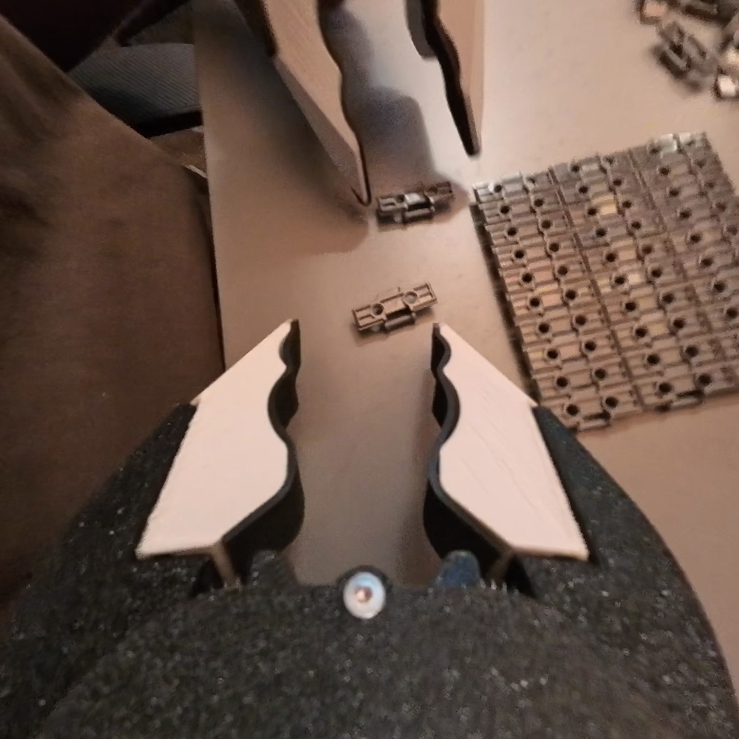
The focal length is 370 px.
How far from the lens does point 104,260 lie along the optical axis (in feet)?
0.526

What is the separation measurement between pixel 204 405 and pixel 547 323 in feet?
0.459

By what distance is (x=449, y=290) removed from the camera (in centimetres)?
17.4

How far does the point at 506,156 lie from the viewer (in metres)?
0.189

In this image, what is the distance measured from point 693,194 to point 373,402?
0.178 meters

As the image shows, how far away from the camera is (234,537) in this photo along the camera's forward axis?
0.064 meters

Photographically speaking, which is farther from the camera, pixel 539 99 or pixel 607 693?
pixel 539 99

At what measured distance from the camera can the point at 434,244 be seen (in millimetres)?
181

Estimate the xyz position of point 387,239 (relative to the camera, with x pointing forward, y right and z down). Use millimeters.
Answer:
(183, 9, -66)

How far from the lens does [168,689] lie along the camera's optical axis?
4.4cm

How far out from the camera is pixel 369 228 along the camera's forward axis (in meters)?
0.185

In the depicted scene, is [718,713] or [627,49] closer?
[718,713]

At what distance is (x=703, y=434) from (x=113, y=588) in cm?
20.0

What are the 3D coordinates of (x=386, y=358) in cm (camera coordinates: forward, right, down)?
(16.9, 0.8, -0.5)

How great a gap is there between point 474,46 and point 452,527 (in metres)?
0.183

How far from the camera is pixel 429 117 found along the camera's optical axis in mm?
198

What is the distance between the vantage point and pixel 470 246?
0.587 ft

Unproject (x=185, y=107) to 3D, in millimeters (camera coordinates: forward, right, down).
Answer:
(296, -149, -214)

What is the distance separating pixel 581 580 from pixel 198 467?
0.072 metres

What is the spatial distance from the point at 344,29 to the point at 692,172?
0.207m
